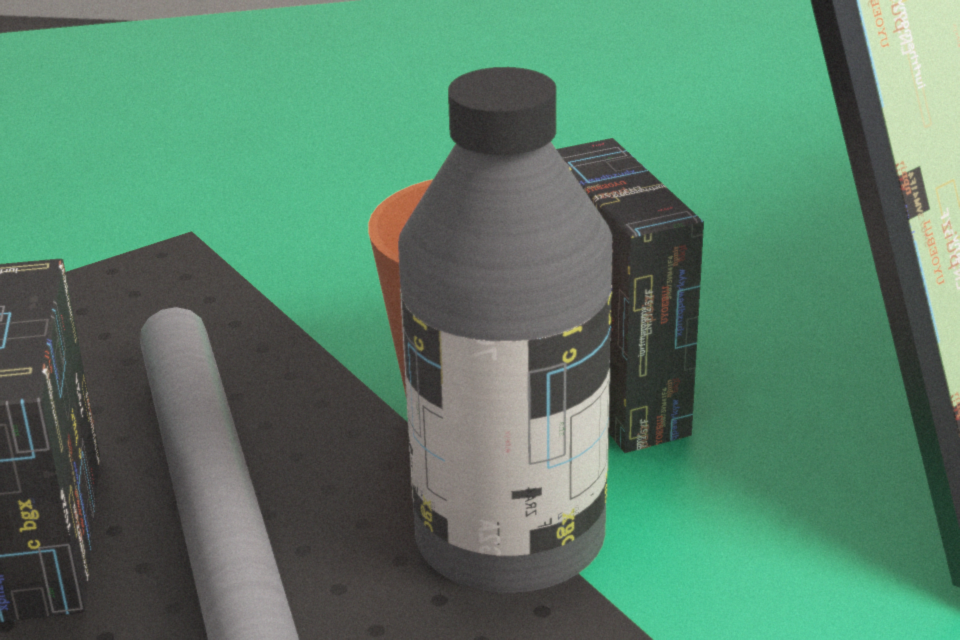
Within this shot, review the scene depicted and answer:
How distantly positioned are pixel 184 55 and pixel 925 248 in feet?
1.690

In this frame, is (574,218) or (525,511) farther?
(525,511)

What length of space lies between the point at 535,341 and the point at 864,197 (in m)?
0.104

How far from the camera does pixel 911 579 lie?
501mm

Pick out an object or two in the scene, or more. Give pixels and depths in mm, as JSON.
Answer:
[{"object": "bottle", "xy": [506, 345], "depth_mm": 448}]

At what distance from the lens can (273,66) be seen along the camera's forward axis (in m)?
0.857

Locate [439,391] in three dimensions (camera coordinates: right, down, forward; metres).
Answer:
(-0.012, 0.021, 0.465)

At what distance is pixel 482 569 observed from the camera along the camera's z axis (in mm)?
494

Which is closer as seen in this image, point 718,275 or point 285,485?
point 285,485

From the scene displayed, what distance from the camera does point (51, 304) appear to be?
49.4 centimetres

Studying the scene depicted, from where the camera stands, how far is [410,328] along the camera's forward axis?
46.6 centimetres

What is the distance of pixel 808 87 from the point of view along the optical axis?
0.818 metres

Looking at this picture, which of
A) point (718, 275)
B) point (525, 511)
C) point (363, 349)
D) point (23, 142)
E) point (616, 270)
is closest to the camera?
point (525, 511)

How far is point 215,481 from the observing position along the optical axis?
1.663 feet

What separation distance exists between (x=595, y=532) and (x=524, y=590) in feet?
0.096

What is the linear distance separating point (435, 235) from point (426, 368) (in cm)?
4.2

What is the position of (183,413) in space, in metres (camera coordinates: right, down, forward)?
(-0.100, 0.032, 0.540)

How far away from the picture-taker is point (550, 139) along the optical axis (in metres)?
0.441
